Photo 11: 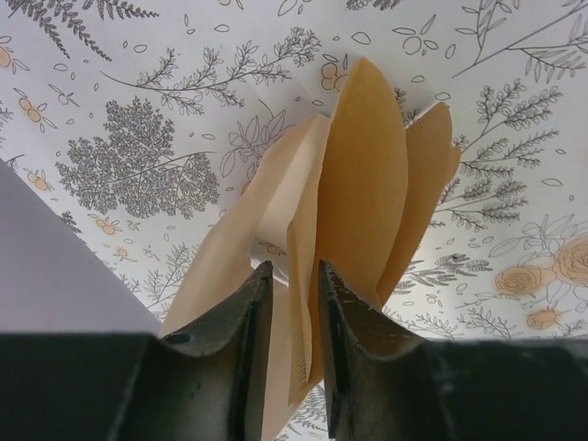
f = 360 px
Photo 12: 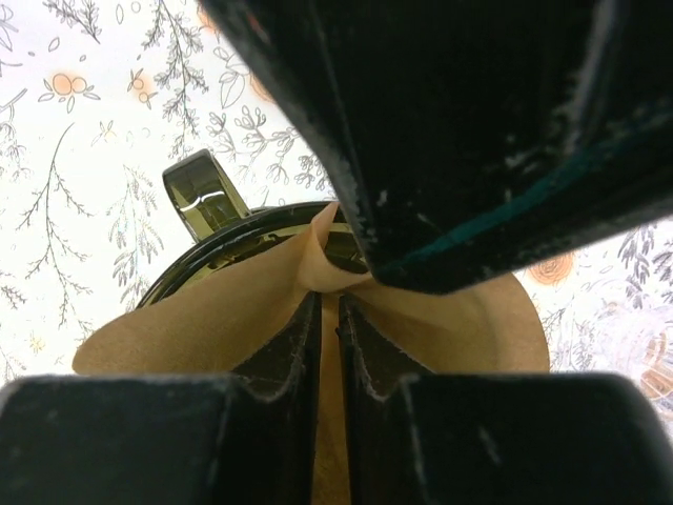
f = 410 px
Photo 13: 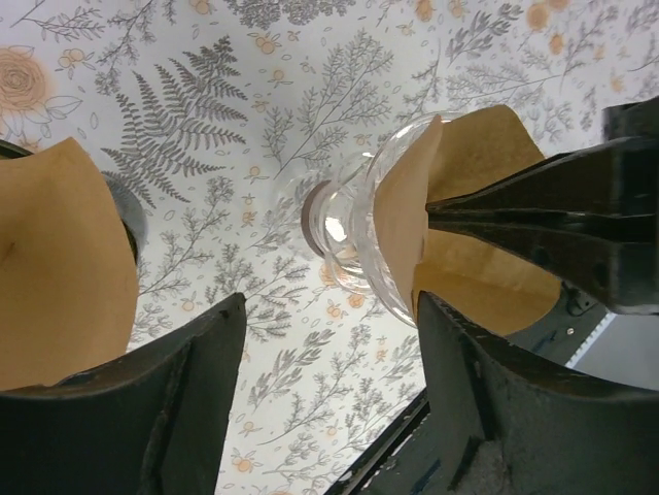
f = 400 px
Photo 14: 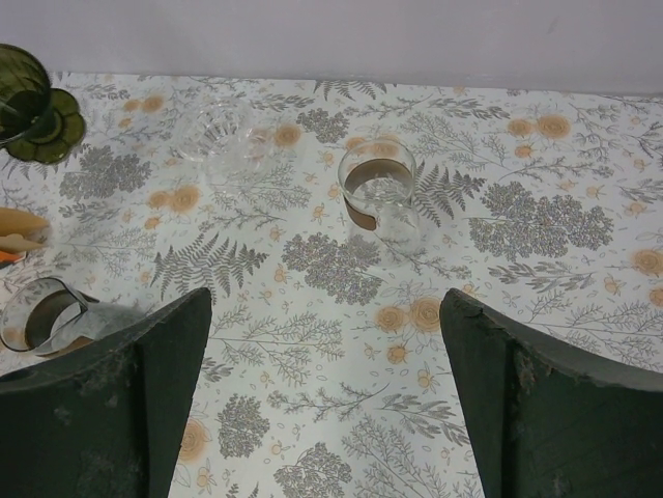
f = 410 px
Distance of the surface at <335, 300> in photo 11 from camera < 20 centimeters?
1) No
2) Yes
2)
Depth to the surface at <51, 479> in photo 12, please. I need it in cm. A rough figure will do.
3 centimeters
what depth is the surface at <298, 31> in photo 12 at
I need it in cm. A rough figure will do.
3 centimeters
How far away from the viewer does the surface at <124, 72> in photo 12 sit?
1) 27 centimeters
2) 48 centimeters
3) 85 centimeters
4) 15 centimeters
1)
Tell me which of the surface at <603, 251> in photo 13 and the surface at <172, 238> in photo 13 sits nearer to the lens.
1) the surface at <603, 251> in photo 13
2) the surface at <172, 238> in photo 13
1)
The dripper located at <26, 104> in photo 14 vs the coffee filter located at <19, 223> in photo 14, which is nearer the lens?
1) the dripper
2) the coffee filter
1)
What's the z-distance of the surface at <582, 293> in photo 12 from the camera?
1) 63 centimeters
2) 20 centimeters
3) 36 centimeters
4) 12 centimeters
3)
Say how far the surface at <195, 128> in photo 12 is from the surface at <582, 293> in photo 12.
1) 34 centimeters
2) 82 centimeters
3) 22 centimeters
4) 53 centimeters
1)
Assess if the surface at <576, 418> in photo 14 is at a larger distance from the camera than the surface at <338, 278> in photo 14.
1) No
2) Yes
1)
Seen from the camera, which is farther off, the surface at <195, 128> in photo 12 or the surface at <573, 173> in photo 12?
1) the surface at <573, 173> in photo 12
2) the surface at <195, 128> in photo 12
2)
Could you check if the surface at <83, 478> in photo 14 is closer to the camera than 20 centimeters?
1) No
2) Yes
2)
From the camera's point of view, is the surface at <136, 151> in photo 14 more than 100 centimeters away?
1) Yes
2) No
2)
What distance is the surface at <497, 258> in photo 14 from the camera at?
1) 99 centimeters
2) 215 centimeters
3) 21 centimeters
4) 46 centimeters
4)
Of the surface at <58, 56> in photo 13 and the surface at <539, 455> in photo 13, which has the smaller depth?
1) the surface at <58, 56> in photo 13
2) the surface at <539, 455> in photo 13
2)
